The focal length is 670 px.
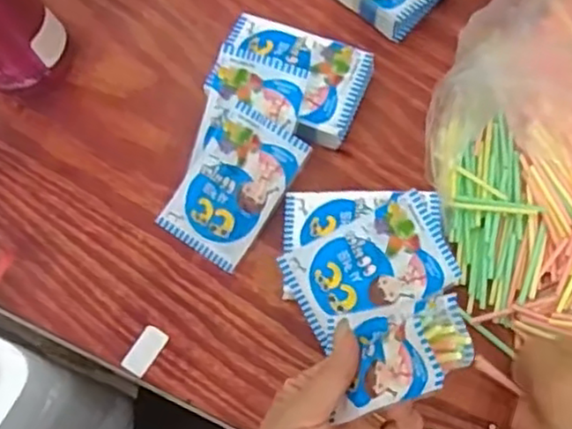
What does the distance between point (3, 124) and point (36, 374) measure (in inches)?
7.61

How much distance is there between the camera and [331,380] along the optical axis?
36.2 centimetres

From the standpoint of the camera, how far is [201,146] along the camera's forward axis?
49.4cm

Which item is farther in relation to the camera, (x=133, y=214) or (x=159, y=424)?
(x=159, y=424)

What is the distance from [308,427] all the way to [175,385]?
12.2 centimetres

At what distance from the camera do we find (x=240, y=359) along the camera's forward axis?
44.2 cm

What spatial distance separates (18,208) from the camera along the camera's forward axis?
51.5 cm

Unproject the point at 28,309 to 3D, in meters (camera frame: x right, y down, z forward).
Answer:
(-0.173, 0.068, 0.485)

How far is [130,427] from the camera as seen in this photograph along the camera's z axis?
0.61 meters

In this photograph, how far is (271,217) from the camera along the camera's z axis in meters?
0.47

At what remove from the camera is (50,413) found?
0.48 metres

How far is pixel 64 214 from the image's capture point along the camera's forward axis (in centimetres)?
50.8

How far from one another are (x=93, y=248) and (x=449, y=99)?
26.5 centimetres

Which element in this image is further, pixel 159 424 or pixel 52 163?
pixel 159 424

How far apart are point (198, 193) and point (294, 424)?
191mm

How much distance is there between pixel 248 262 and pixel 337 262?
0.230ft

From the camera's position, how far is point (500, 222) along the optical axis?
43.9 centimetres

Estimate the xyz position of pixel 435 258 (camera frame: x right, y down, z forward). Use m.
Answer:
(0.099, 0.029, 0.429)

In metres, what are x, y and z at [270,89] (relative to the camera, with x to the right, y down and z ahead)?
(-0.008, -0.085, 0.485)
